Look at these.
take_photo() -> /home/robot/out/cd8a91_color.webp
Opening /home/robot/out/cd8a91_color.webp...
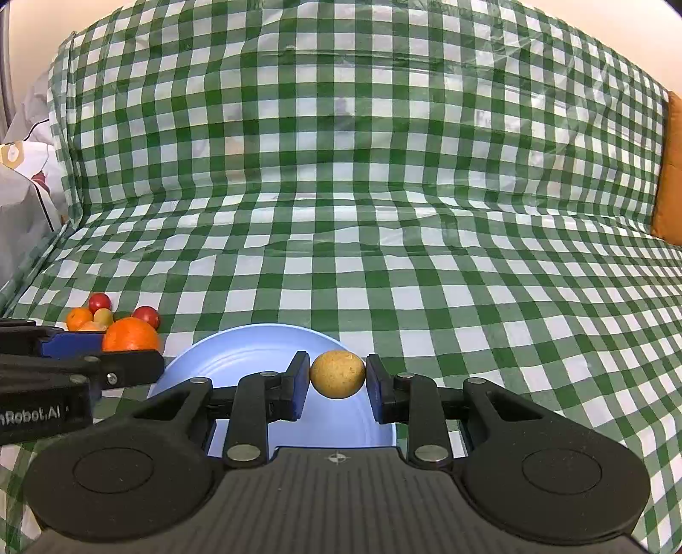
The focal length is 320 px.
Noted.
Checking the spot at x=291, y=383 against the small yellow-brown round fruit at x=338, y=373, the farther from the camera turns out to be the small yellow-brown round fruit at x=338, y=373.
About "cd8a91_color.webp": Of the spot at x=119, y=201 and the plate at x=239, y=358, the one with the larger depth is the spot at x=119, y=201.
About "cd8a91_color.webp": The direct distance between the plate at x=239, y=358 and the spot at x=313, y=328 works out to 3.2 inches.
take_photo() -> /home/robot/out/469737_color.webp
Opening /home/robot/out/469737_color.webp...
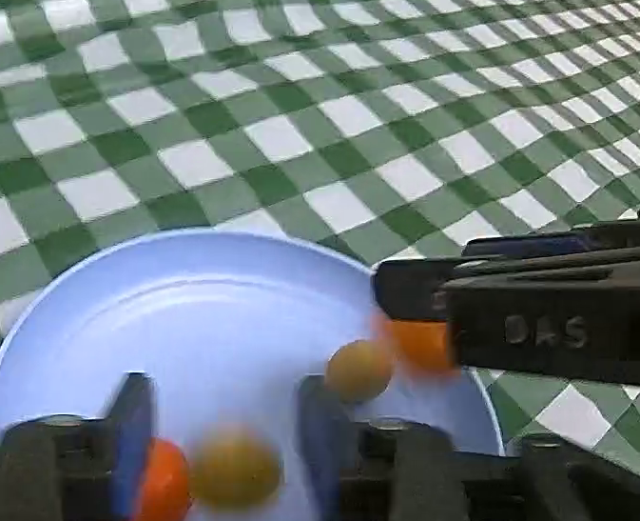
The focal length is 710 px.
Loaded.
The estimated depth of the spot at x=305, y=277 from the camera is 13.0 inches.
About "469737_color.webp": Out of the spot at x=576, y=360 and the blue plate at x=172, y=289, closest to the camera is the spot at x=576, y=360.
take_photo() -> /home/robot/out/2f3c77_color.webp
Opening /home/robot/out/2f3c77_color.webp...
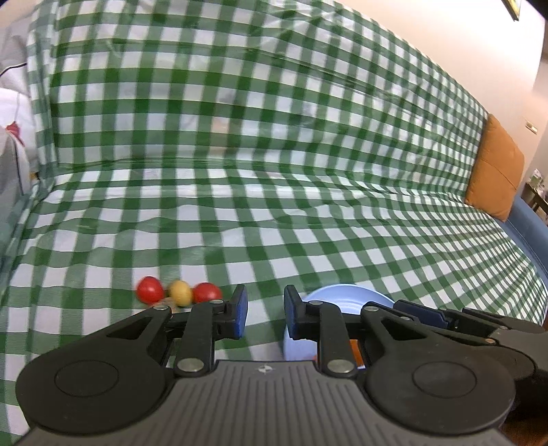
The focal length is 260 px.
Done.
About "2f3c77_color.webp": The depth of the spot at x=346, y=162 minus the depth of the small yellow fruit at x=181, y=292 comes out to 13.4 inches.
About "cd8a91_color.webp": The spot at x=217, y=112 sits 17.6 inches from the camera.
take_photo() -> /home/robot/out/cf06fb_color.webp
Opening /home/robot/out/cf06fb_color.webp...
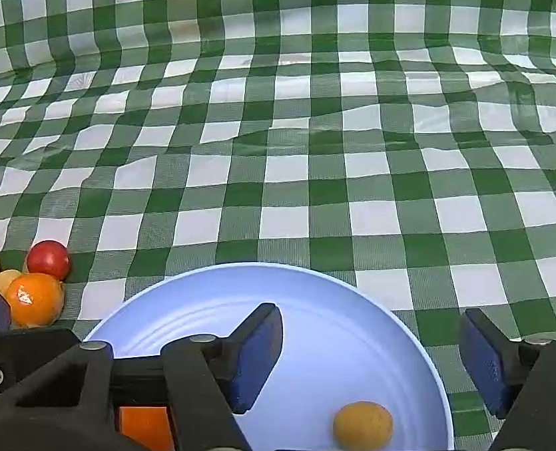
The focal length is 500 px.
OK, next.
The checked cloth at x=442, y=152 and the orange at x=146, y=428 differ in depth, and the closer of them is the orange.
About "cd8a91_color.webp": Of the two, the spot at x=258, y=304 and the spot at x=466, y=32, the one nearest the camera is the spot at x=258, y=304.
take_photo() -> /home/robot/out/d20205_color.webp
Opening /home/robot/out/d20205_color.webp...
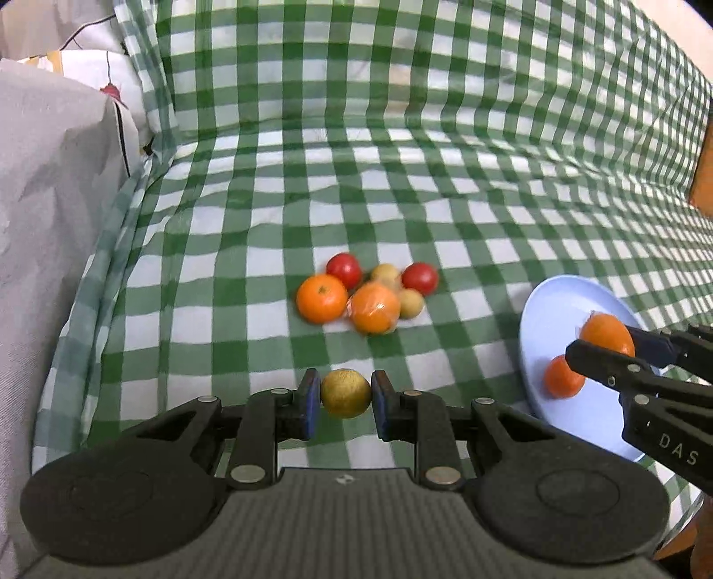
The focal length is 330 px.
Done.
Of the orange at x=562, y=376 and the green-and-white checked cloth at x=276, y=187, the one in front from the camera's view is the orange.
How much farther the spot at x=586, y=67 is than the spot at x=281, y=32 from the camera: 2.1 inches.
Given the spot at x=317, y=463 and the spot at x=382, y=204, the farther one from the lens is the spot at x=382, y=204.
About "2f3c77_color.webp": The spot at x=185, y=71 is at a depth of 14.6 inches.
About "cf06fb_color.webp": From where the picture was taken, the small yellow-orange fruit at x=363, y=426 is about 8.5 inches away.
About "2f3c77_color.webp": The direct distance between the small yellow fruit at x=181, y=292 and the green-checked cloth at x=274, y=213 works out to 9.0 inches.
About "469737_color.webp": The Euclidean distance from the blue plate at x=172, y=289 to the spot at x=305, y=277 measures 2.4 inches.
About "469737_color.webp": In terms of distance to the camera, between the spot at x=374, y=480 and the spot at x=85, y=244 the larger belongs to the spot at x=85, y=244.
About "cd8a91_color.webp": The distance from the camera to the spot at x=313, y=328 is 12.5 inches.
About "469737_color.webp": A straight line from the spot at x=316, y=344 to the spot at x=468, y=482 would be 8.8 inches long.
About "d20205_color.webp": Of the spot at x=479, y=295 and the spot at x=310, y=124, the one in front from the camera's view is the spot at x=479, y=295.
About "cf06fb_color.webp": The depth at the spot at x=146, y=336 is 10.9 inches.
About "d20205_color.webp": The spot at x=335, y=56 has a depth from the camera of 14.5 inches.
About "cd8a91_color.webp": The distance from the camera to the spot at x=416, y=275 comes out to 14.8 inches.
